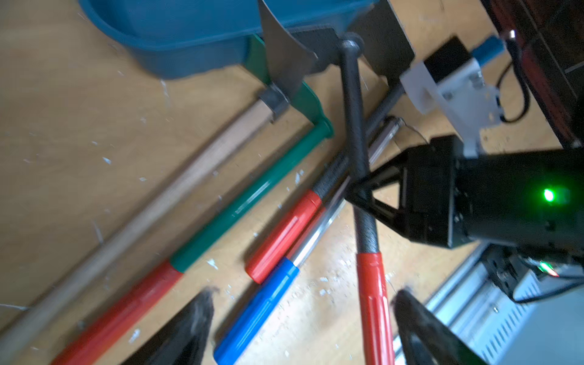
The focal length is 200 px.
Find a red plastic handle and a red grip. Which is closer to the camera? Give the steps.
Red plastic handle: at (100, 336), depth: about 18.2 cm
Red grip: at (284, 234), depth: about 23.2 cm
Compare the depths: 18.2 < 23.2
Closer to the camera: red plastic handle
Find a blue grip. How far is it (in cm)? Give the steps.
Pixel: (262, 304)
Opposite edges: (246, 307), (265, 320)
Apparent span = sqrt((265 - 246)^2 + (320 - 307)^2) = 23 px
True span: about 2.3 cm
Distance = focal length * true span / apparent span = 200 * 2.3 / 23 = 20.0 cm
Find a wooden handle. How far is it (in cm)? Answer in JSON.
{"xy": [82, 279], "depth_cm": 19.3}
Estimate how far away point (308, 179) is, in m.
0.28
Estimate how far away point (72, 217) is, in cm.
20.2
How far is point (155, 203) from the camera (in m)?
0.21
